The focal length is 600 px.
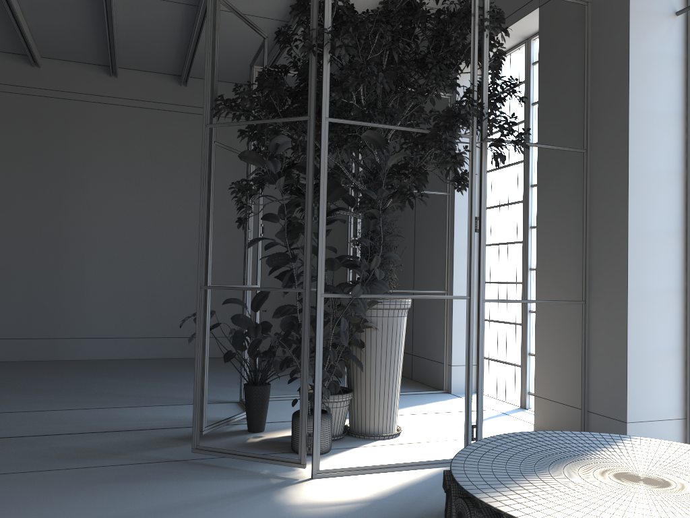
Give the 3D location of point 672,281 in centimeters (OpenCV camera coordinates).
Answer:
(232, 16, 423)

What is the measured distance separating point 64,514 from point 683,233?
14.2 feet

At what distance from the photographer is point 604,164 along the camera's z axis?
435 centimetres

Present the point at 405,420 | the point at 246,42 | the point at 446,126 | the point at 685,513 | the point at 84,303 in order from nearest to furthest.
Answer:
1. the point at 685,513
2. the point at 446,126
3. the point at 405,420
4. the point at 246,42
5. the point at 84,303

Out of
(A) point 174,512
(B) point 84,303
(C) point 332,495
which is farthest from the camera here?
(B) point 84,303

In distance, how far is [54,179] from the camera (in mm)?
8577

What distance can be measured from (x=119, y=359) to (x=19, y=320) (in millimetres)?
1448

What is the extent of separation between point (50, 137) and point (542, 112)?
6893mm

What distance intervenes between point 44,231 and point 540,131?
6.91 m

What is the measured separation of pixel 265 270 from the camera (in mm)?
9571

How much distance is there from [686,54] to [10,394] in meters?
6.74

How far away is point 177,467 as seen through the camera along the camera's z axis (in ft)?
12.7

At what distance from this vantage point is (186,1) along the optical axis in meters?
6.73

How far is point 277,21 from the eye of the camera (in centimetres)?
719

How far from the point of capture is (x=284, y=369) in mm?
4449

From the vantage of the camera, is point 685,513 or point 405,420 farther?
point 405,420

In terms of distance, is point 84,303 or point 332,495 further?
point 84,303

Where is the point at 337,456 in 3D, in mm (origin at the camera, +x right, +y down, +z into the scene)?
(-49, 1382, 4175)

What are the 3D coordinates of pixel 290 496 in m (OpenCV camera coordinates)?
(-0.31, 1.35, 3.39)

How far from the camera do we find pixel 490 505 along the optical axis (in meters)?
2.32

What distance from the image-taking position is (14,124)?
332 inches

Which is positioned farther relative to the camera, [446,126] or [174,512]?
[446,126]

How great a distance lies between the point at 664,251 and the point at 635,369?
857mm
